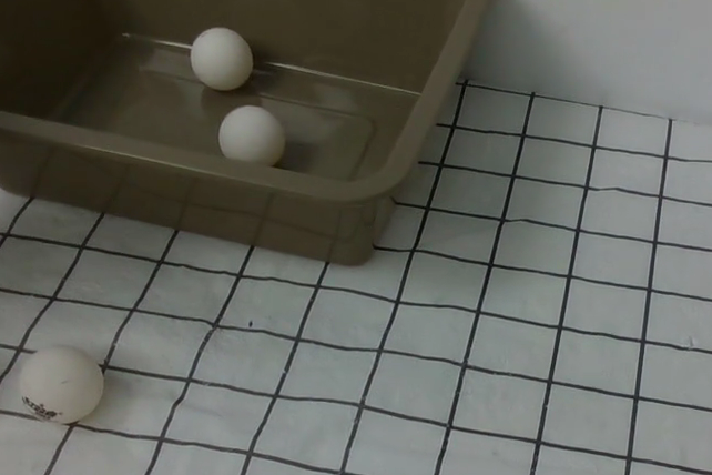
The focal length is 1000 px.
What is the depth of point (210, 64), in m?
0.671
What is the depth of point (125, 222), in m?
0.613
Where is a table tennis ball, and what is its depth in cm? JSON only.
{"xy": [220, 54], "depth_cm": 67.0}
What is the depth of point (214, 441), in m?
0.518
